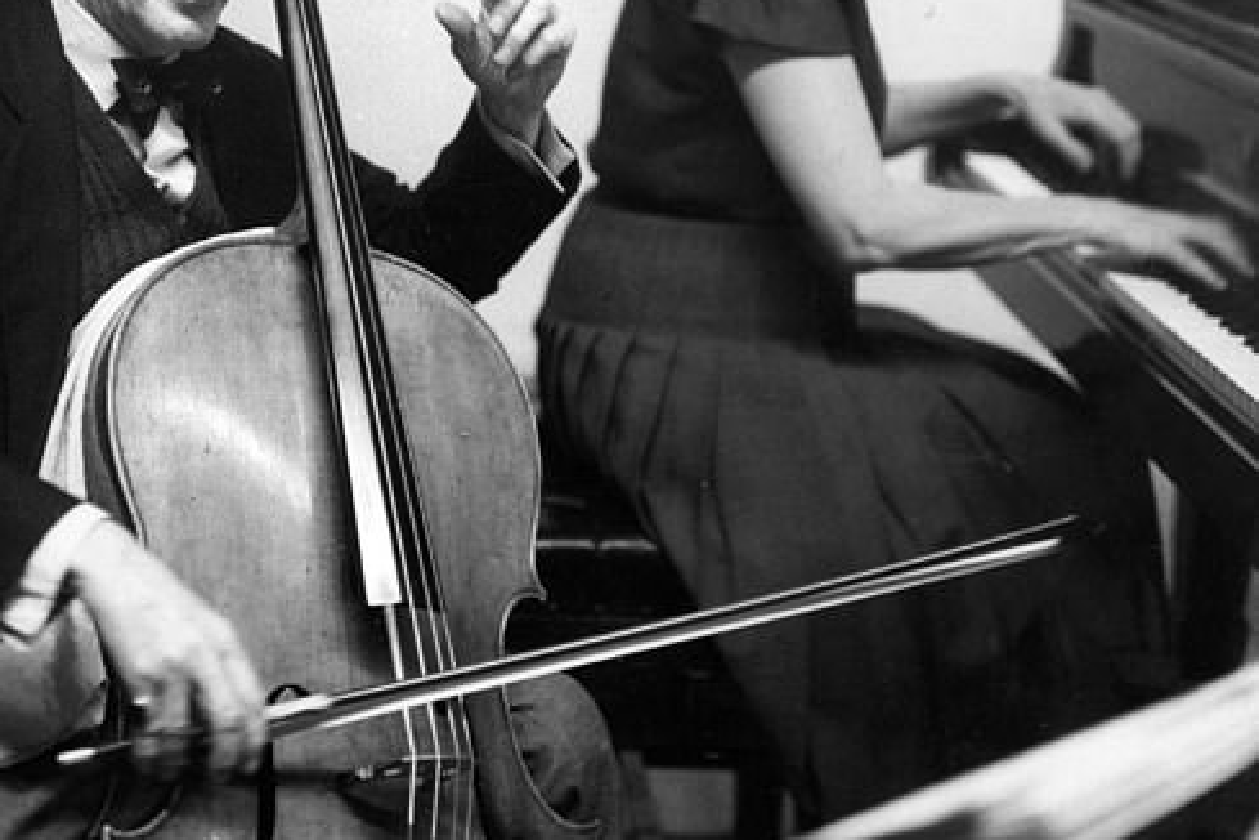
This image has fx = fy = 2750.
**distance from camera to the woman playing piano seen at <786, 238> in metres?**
2.20 metres.

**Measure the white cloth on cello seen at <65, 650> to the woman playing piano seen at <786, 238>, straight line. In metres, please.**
0.67 metres.

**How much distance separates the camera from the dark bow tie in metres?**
2.07 metres.

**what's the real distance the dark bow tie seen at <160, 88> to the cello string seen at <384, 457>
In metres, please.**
0.33 metres.

